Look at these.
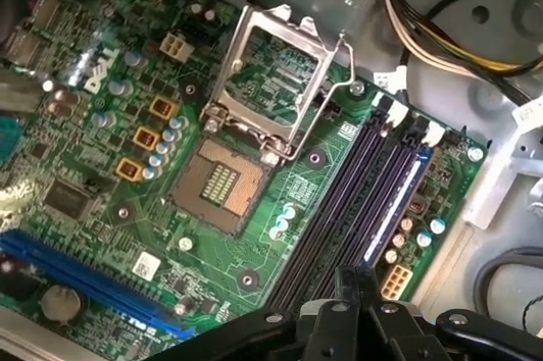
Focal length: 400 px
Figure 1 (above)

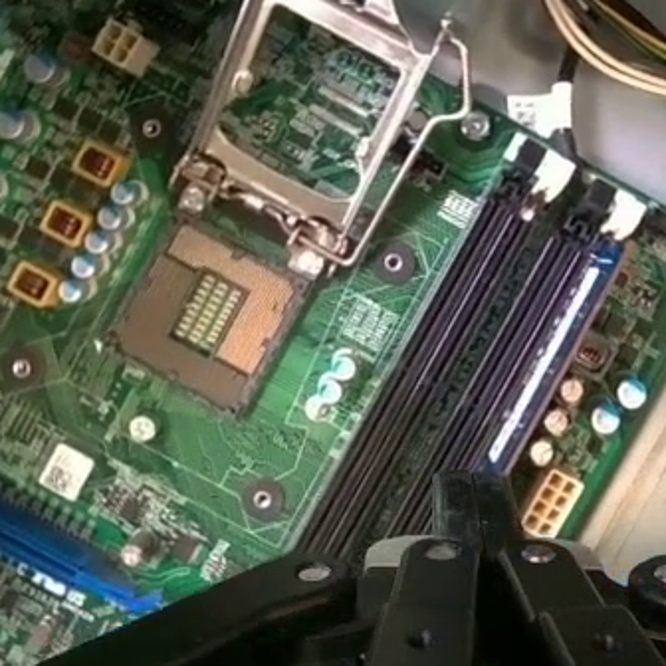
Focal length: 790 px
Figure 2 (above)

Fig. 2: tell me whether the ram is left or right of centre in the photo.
right
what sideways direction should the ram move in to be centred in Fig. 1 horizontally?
left
